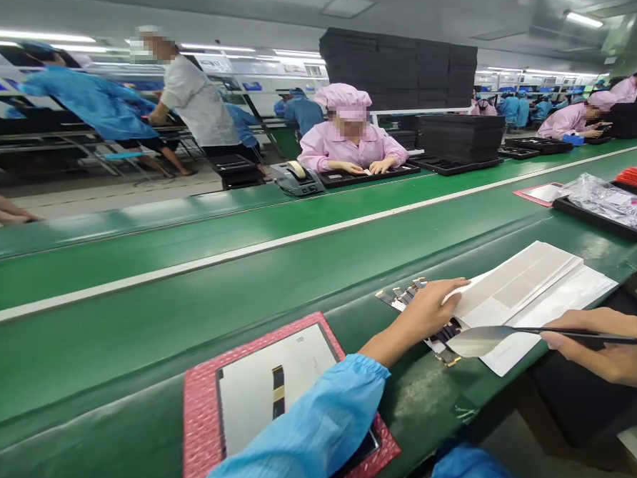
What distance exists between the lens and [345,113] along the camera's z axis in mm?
1024

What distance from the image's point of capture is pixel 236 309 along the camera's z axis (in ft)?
1.902

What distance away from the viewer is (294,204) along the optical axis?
1141 millimetres

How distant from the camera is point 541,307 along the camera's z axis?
0.957 feet

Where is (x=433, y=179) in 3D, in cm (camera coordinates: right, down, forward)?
(50.4, -38.7, 98.1)

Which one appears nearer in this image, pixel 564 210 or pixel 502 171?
pixel 564 210

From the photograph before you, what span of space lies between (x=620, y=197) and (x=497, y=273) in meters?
0.626

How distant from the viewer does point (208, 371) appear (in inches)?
18.59

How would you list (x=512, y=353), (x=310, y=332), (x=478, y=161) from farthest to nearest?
1. (x=478, y=161)
2. (x=310, y=332)
3. (x=512, y=353)

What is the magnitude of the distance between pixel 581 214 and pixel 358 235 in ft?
2.338

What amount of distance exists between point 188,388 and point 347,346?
0.218 m

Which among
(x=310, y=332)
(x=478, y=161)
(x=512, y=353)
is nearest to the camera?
(x=512, y=353)

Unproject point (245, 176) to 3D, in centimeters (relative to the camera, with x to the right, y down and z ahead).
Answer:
(-44.5, -57.6, 199.6)

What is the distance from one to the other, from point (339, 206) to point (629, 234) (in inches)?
43.48

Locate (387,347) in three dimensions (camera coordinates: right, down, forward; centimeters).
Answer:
(7.9, 18.4, 28.6)

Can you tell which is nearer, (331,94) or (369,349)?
(369,349)

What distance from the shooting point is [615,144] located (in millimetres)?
853

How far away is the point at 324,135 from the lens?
1.176m

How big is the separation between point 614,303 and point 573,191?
0.500 m

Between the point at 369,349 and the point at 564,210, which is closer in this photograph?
the point at 369,349

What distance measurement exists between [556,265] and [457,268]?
231 millimetres

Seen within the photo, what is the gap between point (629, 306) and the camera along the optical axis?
11.52 inches

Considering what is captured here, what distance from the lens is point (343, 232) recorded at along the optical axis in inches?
27.52
